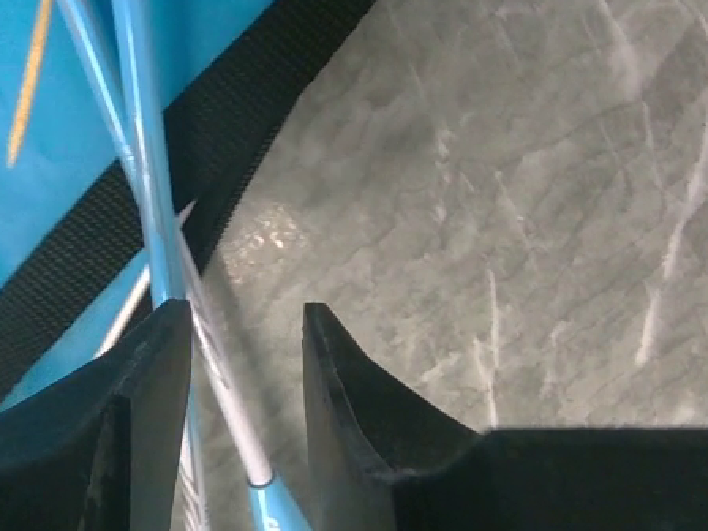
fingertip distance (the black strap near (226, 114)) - 0.045 m
